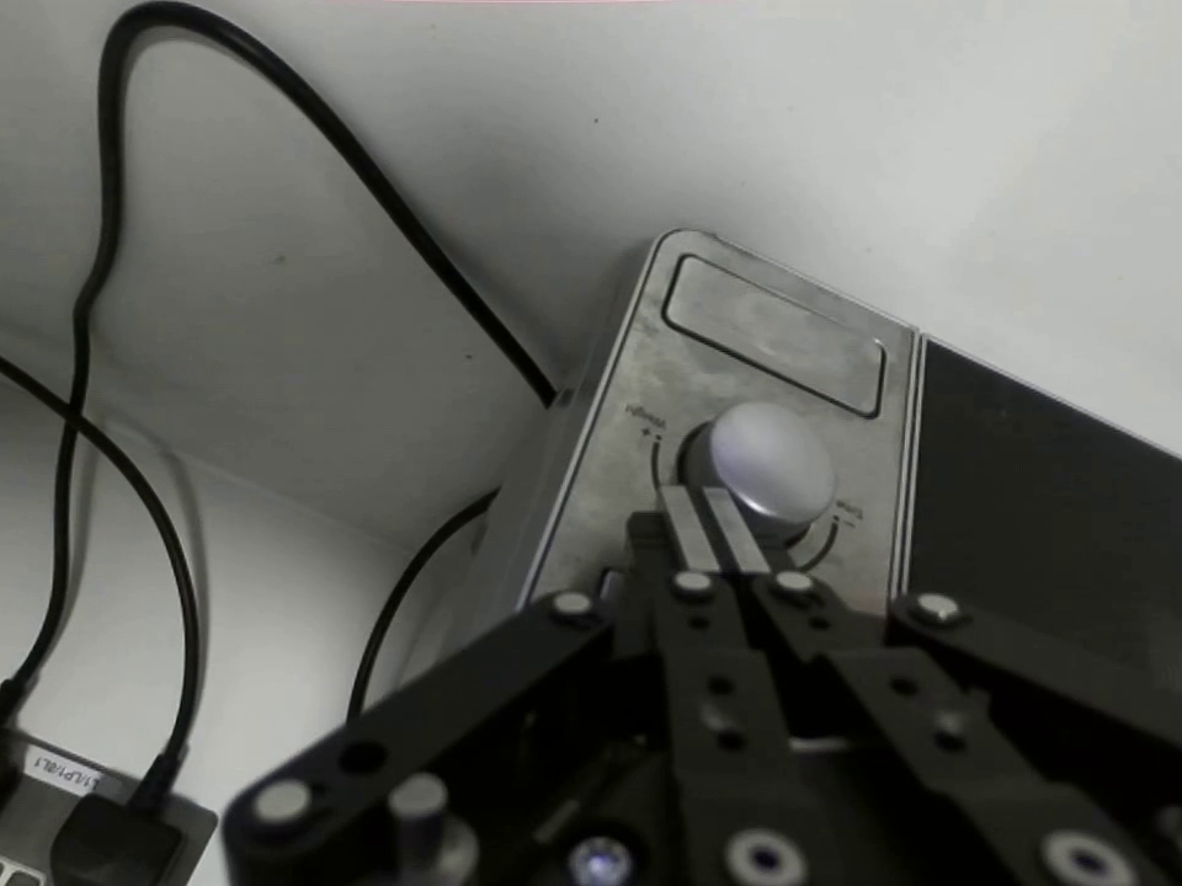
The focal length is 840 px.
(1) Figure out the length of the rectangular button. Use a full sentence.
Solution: The maximum extent of the rectangular button is roughly 0.060 metres.
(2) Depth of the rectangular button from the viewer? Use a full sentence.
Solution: The rectangular button is at a depth of 0.216 metres.
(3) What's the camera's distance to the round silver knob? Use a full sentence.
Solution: The round silver knob appears at a camera distance of 0.180 metres.
